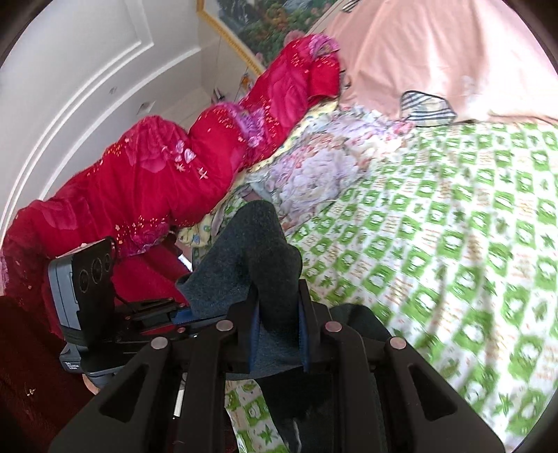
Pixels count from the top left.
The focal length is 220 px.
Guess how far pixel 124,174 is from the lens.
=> It's 42.2 centimeters away.
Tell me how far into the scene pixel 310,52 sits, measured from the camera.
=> That's 45.4 centimeters.
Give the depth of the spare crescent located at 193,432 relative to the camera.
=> No spare crescent in view, so I can't say.
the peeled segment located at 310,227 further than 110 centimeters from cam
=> There isn't a peeled segment in this view.
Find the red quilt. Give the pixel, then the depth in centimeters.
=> 174,174, 45.4 centimeters
